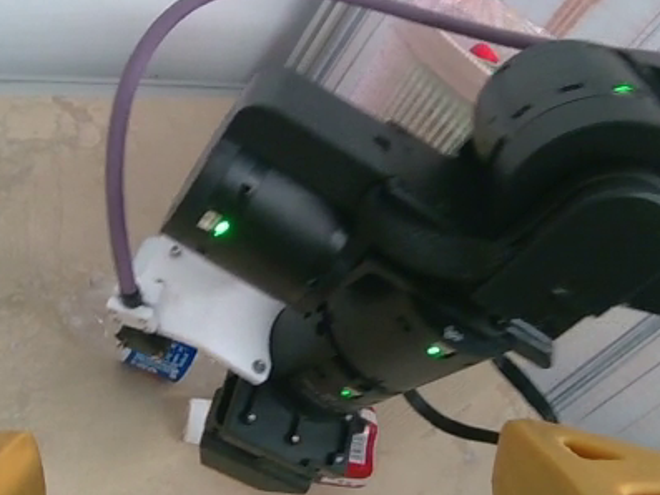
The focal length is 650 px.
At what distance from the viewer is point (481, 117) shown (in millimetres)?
226

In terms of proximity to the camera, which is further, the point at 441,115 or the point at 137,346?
the point at 441,115

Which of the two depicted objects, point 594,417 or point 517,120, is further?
point 594,417

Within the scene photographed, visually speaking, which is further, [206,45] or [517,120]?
[206,45]

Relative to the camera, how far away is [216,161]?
201 mm

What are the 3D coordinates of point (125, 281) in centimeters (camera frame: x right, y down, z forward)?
(-8.8, 1.5, 27.3)

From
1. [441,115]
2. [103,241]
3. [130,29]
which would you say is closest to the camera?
[441,115]

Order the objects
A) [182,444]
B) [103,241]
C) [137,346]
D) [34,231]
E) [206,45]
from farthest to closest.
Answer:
[206,45]
[103,241]
[34,231]
[182,444]
[137,346]

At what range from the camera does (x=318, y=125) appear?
20.0 cm

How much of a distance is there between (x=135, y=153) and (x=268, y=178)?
1.575 ft

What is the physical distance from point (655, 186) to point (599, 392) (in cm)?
67.1

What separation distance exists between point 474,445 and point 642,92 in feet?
1.613

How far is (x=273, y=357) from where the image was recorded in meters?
0.291

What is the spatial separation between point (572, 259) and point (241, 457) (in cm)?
18.8

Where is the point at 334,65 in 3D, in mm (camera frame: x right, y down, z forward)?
(6, -258, 914)

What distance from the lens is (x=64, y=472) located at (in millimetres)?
384

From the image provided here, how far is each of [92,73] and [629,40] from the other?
0.615 meters

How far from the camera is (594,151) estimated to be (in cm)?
18.0

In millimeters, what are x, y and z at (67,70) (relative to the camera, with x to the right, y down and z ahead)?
(-317, -214, 744)

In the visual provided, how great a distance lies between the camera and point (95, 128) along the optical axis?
25.01 inches

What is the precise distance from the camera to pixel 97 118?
648 mm

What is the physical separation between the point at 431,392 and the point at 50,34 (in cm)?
56.2

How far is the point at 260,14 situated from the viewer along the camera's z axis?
0.895 meters
